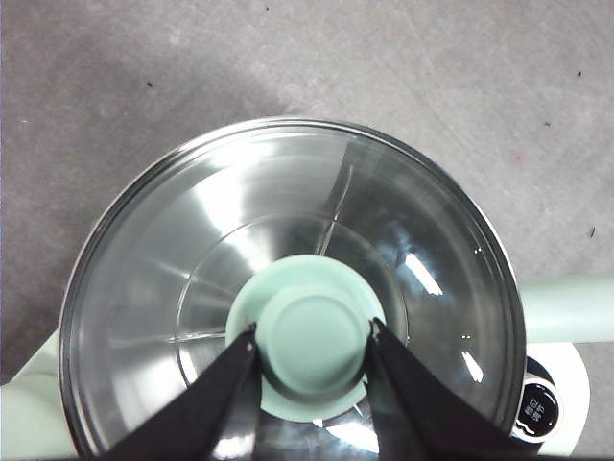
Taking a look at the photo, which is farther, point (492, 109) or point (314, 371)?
point (492, 109)

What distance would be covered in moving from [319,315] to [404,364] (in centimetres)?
2.3

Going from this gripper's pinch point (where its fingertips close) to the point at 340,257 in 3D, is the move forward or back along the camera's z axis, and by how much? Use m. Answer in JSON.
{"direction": "forward", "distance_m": 0.047}

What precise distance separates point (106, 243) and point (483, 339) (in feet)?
0.459

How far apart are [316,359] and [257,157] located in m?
0.086

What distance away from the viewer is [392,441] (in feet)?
0.308

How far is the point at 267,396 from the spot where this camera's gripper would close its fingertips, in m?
0.021

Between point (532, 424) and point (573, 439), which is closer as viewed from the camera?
point (532, 424)

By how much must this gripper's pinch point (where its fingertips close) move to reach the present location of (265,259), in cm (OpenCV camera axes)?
(-2.0, -1.8, 4.9)

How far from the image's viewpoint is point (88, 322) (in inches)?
5.74

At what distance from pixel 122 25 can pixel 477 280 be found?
0.982 feet

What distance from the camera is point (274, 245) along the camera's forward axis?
0.176 meters

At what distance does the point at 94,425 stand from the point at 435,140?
275 mm

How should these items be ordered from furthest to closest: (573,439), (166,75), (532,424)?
1. (166,75)
2. (573,439)
3. (532,424)

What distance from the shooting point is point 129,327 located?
154 mm

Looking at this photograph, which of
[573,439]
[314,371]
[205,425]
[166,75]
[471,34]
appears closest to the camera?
[205,425]

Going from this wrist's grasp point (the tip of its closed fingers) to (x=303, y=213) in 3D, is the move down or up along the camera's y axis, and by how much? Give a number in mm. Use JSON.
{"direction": "up", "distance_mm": 37}

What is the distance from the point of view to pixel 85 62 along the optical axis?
0.308 meters

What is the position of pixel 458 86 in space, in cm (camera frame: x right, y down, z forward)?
(10.9, -10.9, 33.2)

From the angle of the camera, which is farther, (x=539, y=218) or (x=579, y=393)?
(x=539, y=218)

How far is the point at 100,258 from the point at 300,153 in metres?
0.080

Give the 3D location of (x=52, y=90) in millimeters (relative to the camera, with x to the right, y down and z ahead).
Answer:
(-181, -97, 302)

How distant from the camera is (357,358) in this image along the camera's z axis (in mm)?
106

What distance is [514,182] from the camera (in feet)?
1.061

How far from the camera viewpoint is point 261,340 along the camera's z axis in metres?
0.106

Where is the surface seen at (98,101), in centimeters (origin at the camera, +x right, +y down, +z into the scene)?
(-15.0, -9.0, 30.4)

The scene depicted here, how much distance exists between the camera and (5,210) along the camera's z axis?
28.7 centimetres
